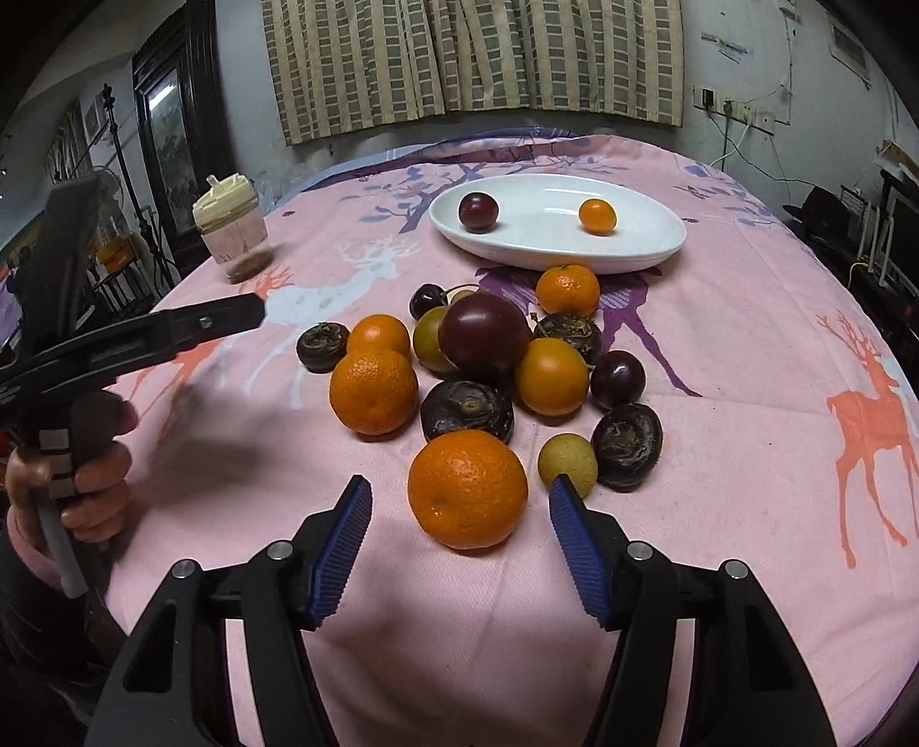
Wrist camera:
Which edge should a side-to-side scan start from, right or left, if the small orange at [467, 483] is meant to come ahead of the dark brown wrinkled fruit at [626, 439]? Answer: left
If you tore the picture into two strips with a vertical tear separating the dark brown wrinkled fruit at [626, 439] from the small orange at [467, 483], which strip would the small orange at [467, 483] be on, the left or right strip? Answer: left
